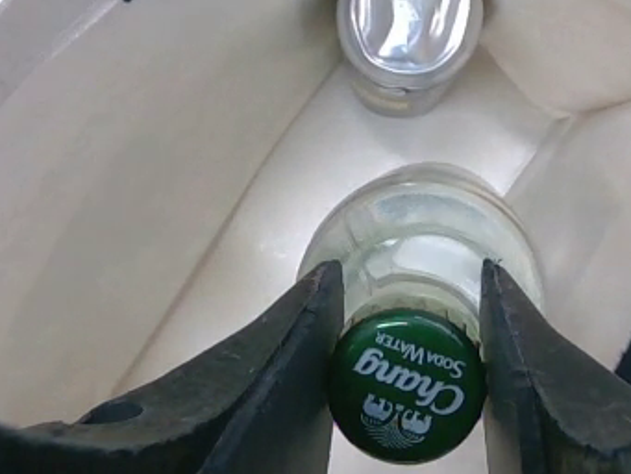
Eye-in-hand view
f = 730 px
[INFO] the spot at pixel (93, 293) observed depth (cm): 31.2
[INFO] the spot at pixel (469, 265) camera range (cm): 14.5
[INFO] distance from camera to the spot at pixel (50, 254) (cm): 25.7
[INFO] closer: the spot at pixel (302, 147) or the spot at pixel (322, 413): spot at pixel (322, 413)
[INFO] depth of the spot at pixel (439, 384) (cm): 8.5
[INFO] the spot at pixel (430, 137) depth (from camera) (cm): 40.8
